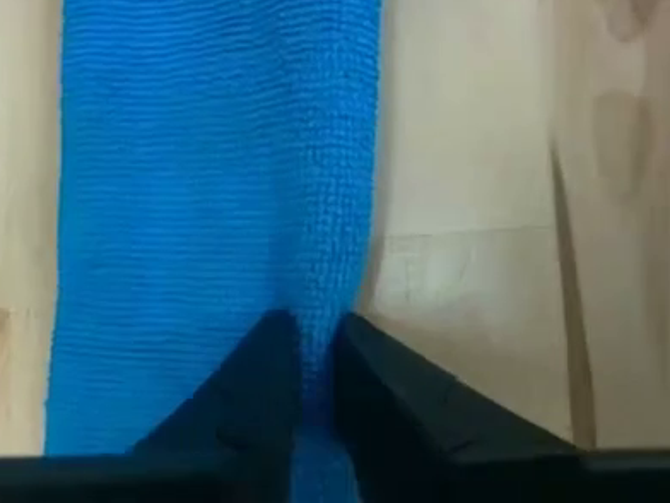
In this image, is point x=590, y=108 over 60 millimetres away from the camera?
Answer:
yep
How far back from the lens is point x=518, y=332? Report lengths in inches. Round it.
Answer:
4 inches
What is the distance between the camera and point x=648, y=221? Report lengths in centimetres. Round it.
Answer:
10 centimetres
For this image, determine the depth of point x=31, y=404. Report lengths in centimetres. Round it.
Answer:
14 centimetres
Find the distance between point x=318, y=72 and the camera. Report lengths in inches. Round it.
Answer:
4 inches
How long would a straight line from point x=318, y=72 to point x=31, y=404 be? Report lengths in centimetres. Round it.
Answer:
11 centimetres
